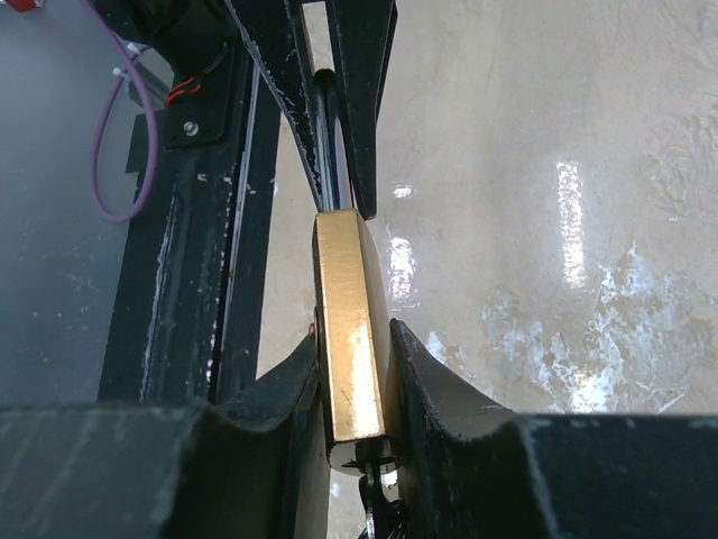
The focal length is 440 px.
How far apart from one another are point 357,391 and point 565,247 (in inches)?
10.14

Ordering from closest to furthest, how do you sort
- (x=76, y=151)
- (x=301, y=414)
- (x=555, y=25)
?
1. (x=301, y=414)
2. (x=555, y=25)
3. (x=76, y=151)

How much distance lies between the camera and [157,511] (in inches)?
1.33

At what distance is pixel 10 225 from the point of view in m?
0.469

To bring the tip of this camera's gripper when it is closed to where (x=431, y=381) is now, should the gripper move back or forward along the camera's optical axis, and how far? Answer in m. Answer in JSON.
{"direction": "back", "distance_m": 0.058}

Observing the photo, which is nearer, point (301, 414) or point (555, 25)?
point (301, 414)

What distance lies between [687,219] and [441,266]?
156 mm

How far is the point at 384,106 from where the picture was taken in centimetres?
36.6

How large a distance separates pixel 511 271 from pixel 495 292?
18 millimetres

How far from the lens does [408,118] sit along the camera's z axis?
35.6cm

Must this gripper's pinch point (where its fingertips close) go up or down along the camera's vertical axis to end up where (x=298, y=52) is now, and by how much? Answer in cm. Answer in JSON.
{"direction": "up", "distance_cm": 7.6}

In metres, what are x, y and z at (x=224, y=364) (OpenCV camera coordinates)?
(-0.116, 0.071, 0.357)

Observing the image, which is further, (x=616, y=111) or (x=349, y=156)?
(x=616, y=111)

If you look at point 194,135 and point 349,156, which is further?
point 194,135

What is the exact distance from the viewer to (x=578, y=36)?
1.070 ft

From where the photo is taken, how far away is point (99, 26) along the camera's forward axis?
1.683 feet

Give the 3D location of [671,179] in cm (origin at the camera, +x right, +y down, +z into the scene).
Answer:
(19.6, -6.3, 28.1)

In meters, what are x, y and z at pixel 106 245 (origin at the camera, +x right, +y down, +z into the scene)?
(-0.251, -0.030, 0.419)

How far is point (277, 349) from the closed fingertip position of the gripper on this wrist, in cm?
20.8

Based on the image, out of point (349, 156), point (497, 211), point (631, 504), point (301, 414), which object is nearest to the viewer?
point (631, 504)

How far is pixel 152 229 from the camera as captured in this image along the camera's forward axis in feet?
1.331

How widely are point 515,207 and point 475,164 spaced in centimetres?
4.6

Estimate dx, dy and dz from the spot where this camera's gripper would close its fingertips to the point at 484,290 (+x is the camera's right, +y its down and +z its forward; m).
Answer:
(0.081, -0.008, 0.153)

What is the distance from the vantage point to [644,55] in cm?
30.7

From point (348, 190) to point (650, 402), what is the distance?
238mm

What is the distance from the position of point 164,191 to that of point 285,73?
0.343m

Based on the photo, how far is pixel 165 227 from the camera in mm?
401
